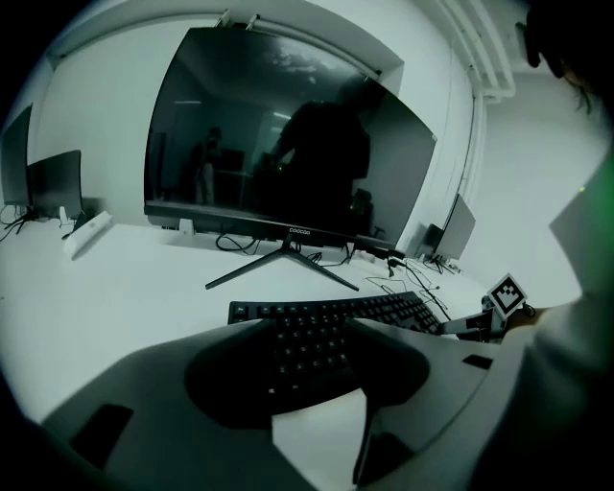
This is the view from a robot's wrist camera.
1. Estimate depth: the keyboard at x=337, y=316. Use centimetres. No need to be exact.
Depth: 21 centimetres.
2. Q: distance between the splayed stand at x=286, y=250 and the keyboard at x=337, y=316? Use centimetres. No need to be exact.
About 23 centimetres.
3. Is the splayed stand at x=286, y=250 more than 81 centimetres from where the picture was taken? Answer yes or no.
no
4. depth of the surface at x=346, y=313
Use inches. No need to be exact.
About 9 inches.
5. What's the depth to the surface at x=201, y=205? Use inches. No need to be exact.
That's 8 inches.
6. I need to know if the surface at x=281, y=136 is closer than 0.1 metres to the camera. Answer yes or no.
no
